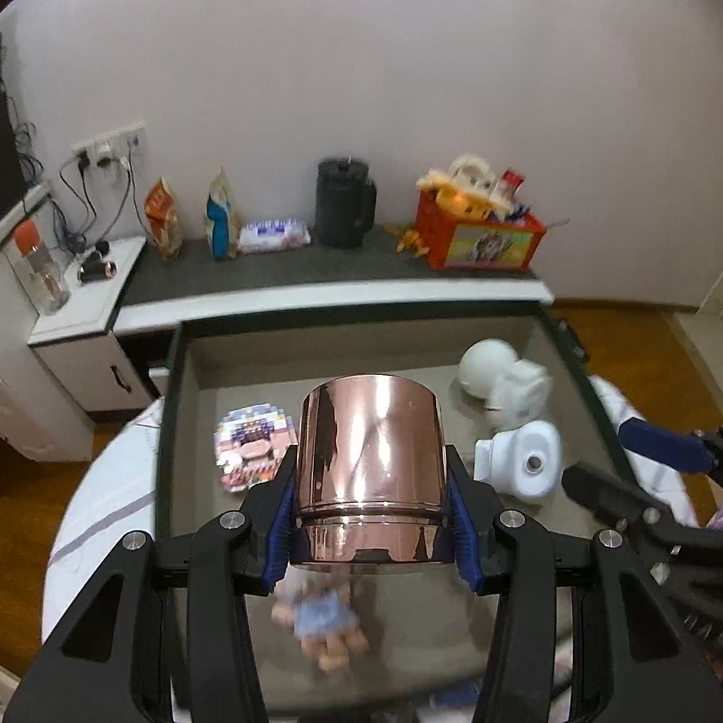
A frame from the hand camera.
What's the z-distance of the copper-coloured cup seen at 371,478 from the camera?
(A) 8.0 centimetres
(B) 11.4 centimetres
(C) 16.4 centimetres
(A) 8.0 centimetres
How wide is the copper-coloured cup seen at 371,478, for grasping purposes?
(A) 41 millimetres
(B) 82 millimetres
(A) 41 millimetres
